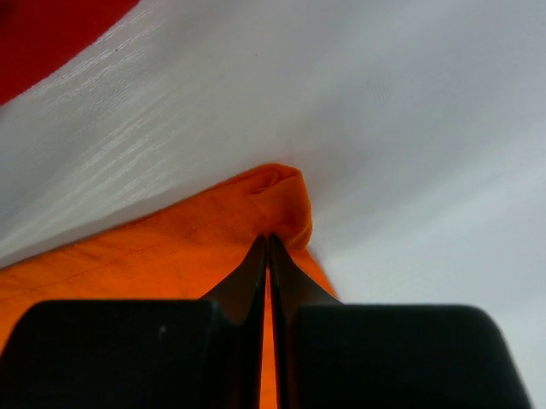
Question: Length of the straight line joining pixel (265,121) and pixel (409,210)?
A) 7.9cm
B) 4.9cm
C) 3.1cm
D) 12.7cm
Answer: A

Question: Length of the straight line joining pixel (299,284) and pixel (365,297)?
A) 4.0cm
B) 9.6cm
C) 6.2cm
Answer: B

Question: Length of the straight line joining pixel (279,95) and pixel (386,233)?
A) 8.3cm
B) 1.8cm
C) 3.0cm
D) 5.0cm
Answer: A

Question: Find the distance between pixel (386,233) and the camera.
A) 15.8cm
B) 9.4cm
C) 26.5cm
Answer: A

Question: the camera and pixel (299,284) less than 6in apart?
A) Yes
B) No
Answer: A

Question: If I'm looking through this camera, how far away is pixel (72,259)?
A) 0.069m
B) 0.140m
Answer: B

